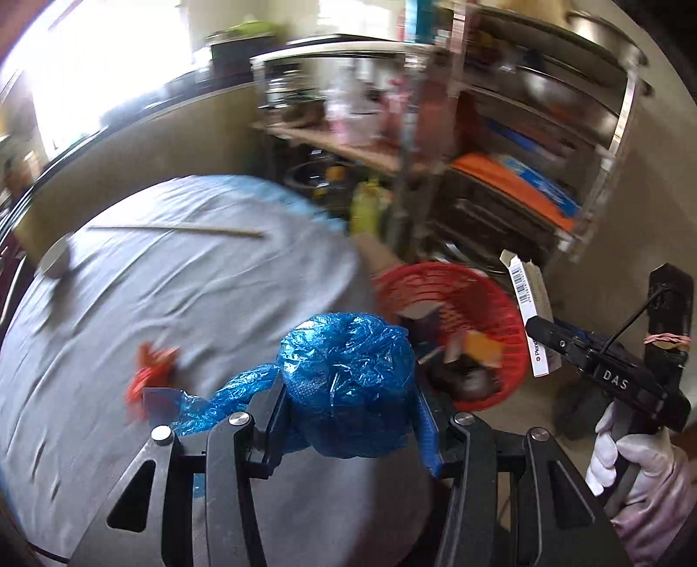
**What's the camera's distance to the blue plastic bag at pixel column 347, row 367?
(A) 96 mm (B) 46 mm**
A

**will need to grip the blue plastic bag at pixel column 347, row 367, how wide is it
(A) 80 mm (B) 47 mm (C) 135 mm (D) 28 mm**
B

